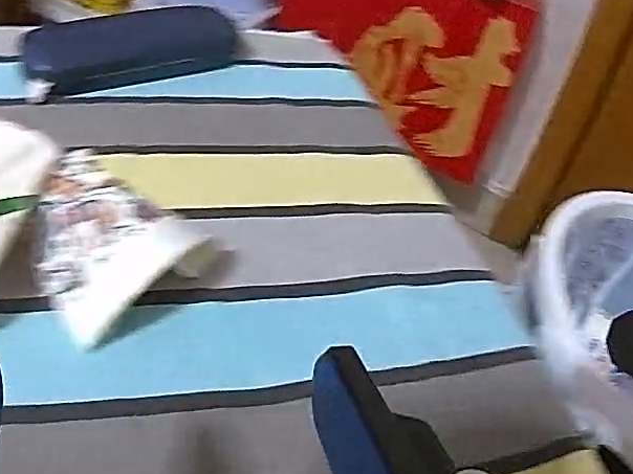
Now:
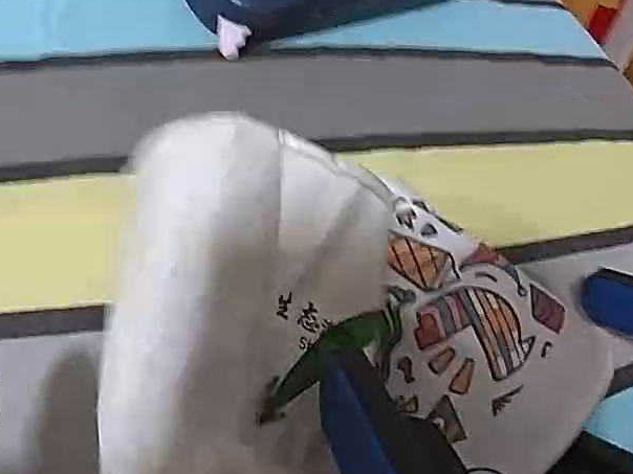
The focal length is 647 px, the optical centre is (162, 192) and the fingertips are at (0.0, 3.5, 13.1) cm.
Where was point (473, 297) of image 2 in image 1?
[110, 235]
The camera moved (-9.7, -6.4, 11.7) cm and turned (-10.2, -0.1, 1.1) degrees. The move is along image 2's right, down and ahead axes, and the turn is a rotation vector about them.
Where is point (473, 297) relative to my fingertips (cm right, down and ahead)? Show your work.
Same point in image 1: (110, 235)
Lens distortion: too large to triangulate
Depth: about 13.1 cm
Right of the camera: about 6.9 cm
Down from the camera: about 2.4 cm
Offset = (right, down, depth) - fingertips = (6.9, 2.4, 13.1) - (0.0, 3.5, 13.1) = (6.9, -1.1, 0.0) cm
Would closing now pinch that exact spot? no
